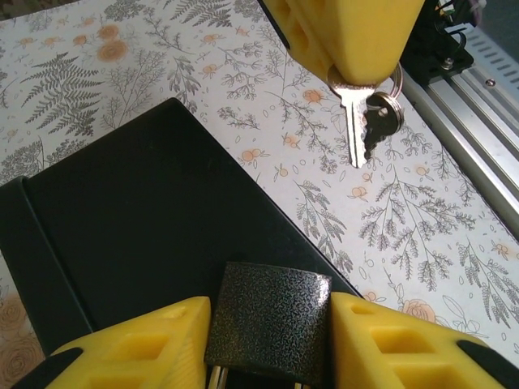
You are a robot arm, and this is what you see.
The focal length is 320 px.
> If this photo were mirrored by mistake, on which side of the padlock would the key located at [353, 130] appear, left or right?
Left.
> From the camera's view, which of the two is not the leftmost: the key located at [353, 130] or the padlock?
The key.
